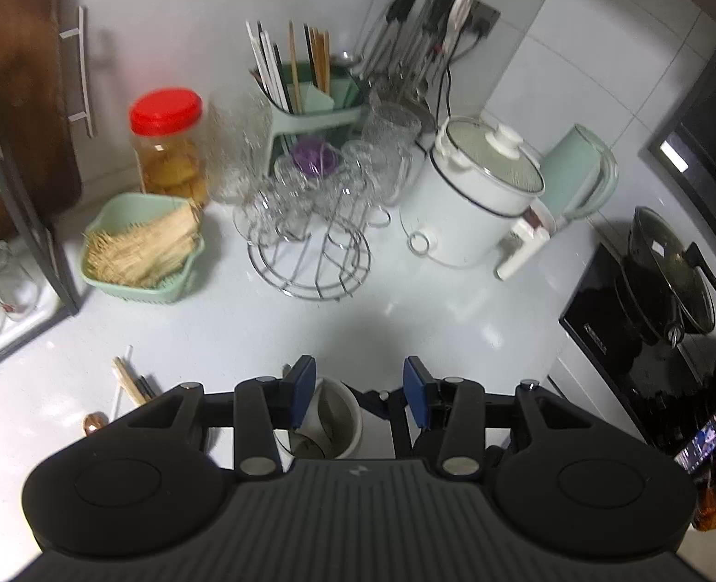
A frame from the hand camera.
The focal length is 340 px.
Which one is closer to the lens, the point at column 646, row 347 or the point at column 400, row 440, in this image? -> The point at column 400, row 440.
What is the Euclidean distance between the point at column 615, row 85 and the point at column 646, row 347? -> About 70.4 cm.
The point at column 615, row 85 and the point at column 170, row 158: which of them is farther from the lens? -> The point at column 615, row 85.
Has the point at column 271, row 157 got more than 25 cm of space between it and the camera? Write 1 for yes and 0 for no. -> 1
